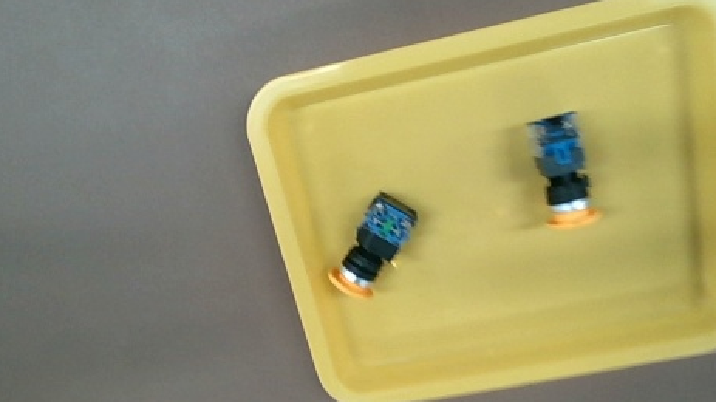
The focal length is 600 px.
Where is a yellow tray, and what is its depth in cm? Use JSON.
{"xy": [495, 300], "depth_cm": 47.6}
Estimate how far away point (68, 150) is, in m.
0.462
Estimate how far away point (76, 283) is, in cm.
49.5
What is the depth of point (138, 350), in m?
0.511
